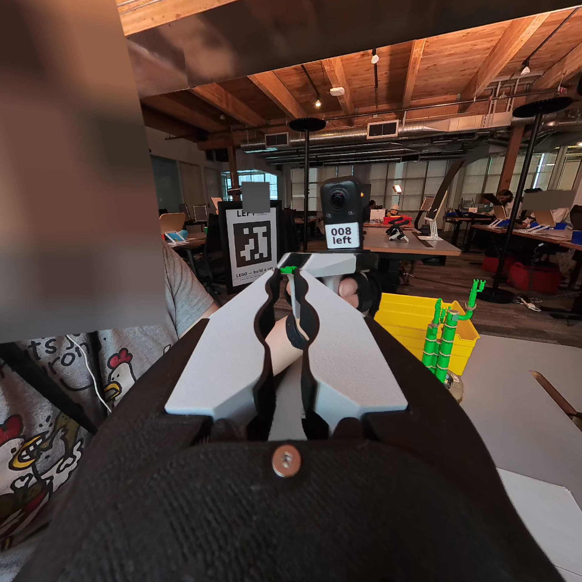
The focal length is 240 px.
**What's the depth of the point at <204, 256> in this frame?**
237.2 cm

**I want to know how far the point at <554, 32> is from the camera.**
355.7 cm

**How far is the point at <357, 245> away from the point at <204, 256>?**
229.1 cm

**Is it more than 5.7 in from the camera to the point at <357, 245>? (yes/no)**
yes

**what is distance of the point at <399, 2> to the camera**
203.6 cm

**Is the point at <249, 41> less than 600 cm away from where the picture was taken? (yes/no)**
yes

